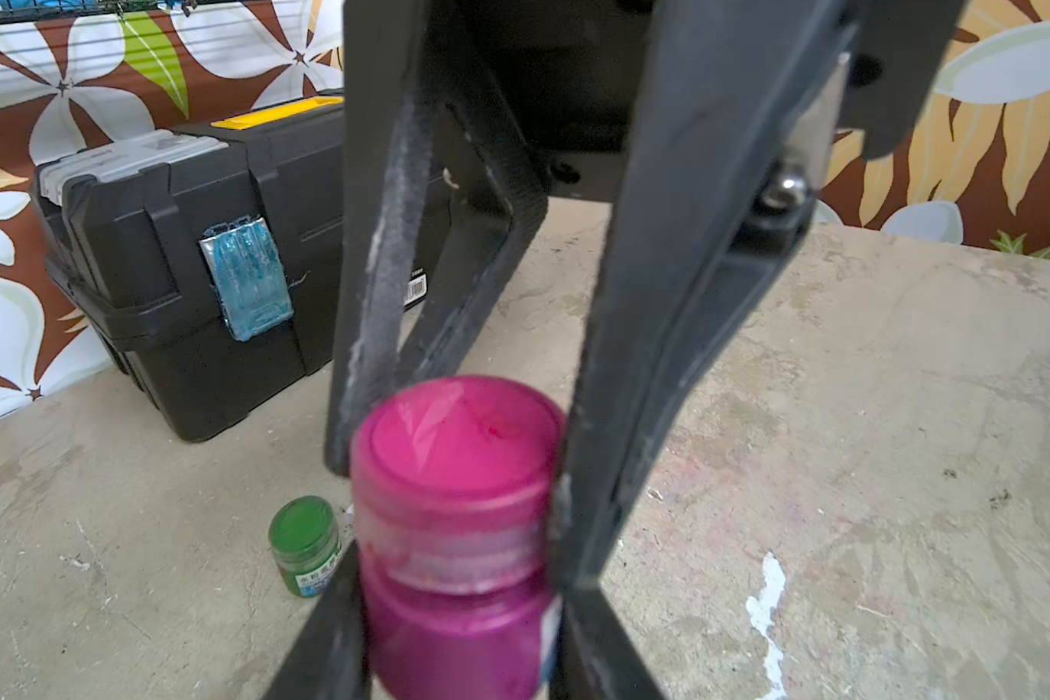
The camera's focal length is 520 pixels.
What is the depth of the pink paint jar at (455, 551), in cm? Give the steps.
True size ≈ 2.4 cm
Opposite edges: (361, 549), (543, 553)
Apparent size = sqrt((543 - 361)^2 + (553 - 549)^2) = 182 px
Depth = focal length * true size / apparent size = 520 * 2.4 / 182 = 6.9 cm
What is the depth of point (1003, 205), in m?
0.52
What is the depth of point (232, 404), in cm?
38.5
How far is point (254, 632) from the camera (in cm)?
25.8
